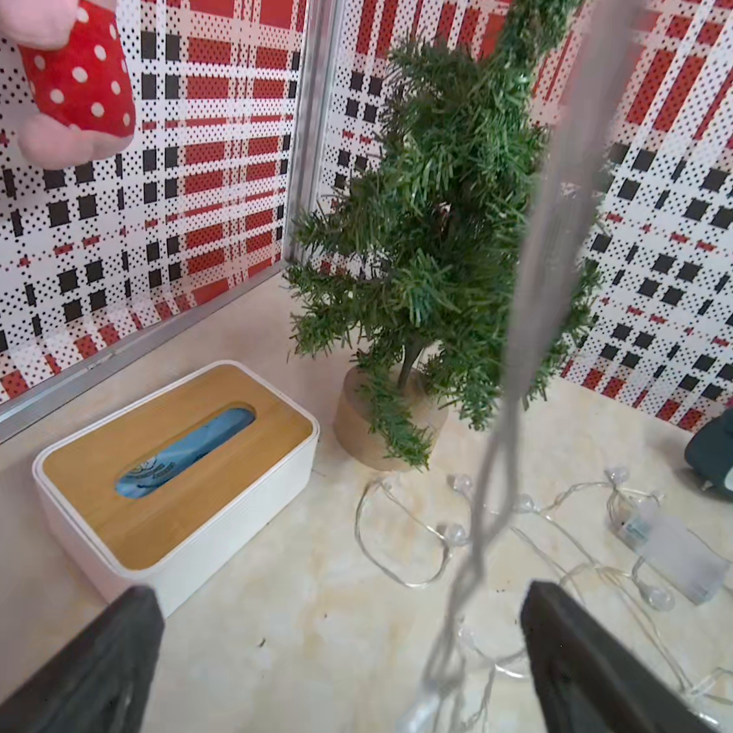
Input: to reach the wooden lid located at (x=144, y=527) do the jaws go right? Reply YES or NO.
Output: NO.
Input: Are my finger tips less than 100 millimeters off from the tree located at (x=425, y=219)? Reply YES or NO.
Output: NO.
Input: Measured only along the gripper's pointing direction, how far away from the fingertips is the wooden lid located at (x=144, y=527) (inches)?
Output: 5.4 inches.
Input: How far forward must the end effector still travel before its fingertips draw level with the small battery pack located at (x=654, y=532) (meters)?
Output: 0.233 meters.
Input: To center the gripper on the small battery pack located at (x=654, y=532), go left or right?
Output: Right.
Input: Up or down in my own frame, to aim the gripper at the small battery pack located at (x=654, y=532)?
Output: Down.
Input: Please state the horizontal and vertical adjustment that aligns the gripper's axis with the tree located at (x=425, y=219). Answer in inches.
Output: 2.6 inches right; 1.1 inches up.
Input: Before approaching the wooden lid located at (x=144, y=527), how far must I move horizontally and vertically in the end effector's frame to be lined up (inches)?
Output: 4.8 inches left; 4.8 inches down.
